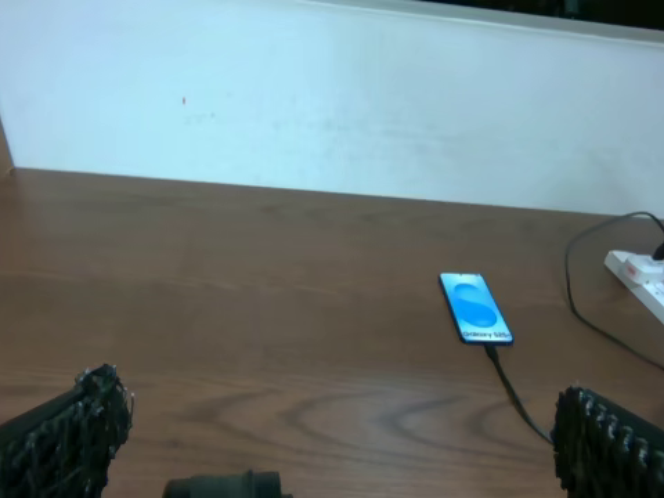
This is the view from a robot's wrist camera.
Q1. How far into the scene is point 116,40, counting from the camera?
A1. Maybe 79.3 centimeters.

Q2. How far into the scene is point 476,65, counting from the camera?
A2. Maybe 84.3 centimeters.

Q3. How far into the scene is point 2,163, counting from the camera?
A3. Maybe 87.2 centimeters.

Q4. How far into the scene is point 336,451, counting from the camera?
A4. Maybe 45.6 centimeters.

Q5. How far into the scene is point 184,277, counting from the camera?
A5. Maybe 67.2 centimeters.

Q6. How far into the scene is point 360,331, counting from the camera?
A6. Maybe 61.0 centimeters.

